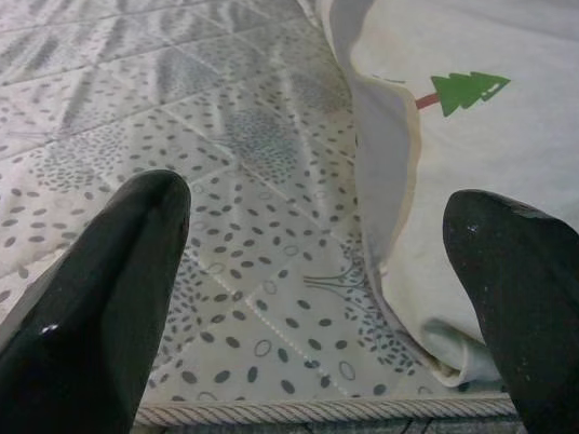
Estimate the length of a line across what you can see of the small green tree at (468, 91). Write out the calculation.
True size: about 5.8 cm
Edge pixels: (417, 100), (505, 85)
Size in pixels = sqrt((505 - 417)^2 + (100 - 85)^2) = 89 px
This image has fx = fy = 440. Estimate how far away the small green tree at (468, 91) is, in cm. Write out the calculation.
Depth = focal length * true size / size in pixels = 440 * 5.8 / 89 = 28.7 cm
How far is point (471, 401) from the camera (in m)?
0.25
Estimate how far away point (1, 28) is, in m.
0.48
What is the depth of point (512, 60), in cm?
29.6
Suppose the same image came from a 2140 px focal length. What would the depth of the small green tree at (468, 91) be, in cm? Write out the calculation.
Depth = focal length * true size / size in pixels = 2140 * 5.8 / 89 = 139.5 cm
